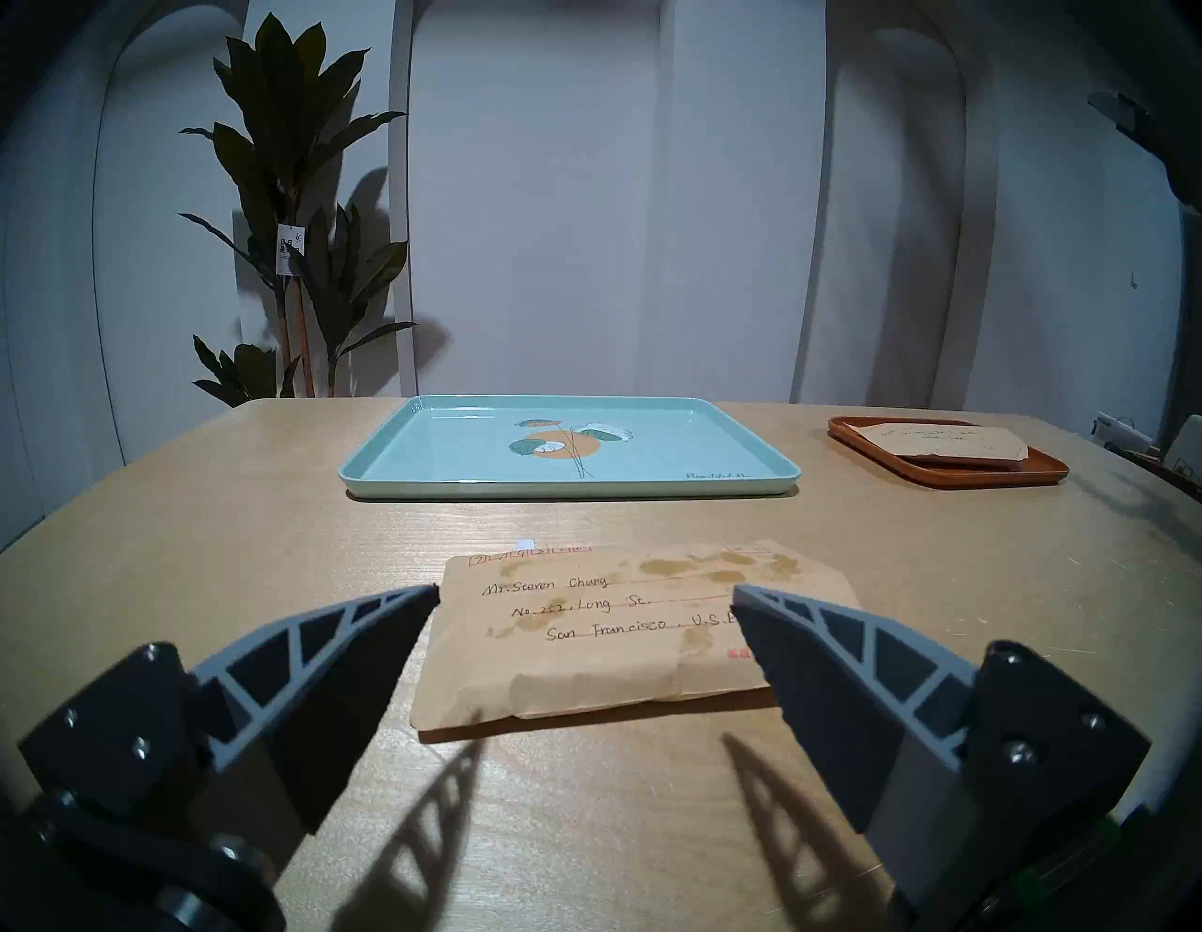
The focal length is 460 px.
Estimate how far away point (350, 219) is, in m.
1.16
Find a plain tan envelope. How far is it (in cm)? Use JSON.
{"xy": [943, 438], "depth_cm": 41.5}
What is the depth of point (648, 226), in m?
1.47
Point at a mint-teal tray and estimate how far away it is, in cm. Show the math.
Location: (424, 449)
Edge pixels: (357, 448), (772, 446)
Apparent size = sqrt((772 - 357)**2 + (448 - 446)**2) = 415 px
True size ~ 34.4 cm
Depth = focal length * true size / apparent size = 460 * 34.4 / 415 = 38.1 cm
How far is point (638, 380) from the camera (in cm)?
162.7
